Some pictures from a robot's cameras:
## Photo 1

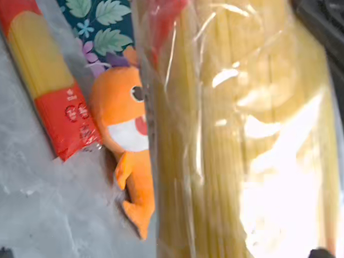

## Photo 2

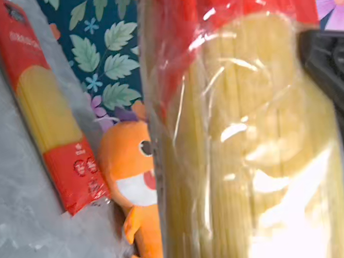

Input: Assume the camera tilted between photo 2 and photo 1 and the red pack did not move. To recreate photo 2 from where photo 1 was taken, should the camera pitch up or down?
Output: up
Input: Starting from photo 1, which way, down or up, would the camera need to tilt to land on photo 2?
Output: up
